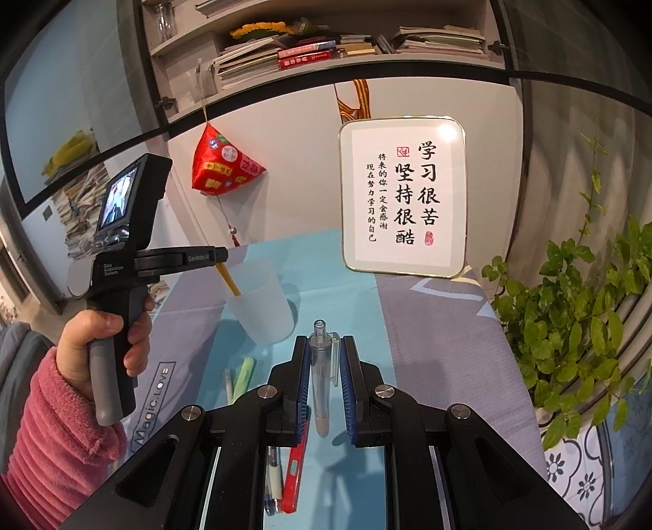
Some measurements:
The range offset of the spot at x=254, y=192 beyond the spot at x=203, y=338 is 32.7cm.
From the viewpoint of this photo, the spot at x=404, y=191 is 33.8cm away.
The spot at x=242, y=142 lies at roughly 58.4cm from the camera.
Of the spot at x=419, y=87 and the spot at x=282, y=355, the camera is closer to the spot at x=282, y=355.
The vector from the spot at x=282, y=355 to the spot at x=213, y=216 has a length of 60.7cm.
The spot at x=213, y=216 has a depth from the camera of 74.0cm.
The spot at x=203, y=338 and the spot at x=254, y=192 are 47.6cm apart.
